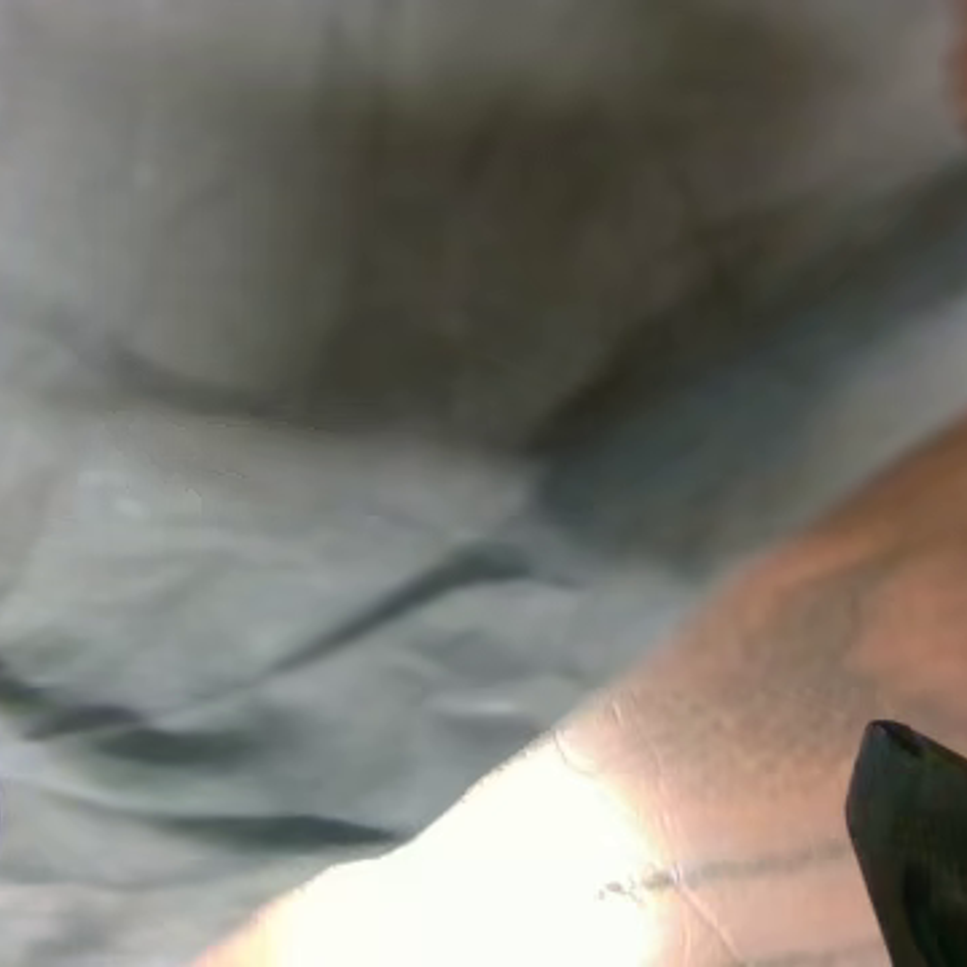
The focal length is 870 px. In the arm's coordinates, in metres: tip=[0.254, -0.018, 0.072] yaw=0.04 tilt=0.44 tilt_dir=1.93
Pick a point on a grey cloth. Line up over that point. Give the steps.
Grey cloth: at (216, 366)
Going straight down, the gripper lands at: (475, 643)
Gap right in the picture ~ -0.056 m
Gap up in the picture ~ 0.057 m
Picture right, in the arm's axes = (cos(yaw), sin(yaw)) = (cos(0.04), sin(0.04)) = (0.999, 0.040)
Picture up, in the arm's axes = (-sin(yaw), cos(yaw)) = (-0.040, 0.999)
Move = gap right * picture right + gap up * picture up = -0.056 * (0.999, 0.040) + 0.057 * (-0.040, 0.999) = (-0.058, 0.055) m
New position = tip + move = (0.254, -0.018) + (-0.058, 0.055) = (0.196, 0.037) m
Length of the move = sqrt((-0.058)**2 + 0.055**2) = 0.080 m
Lined up already (within 0.02 m)? 0.080 >= 0.02, so no
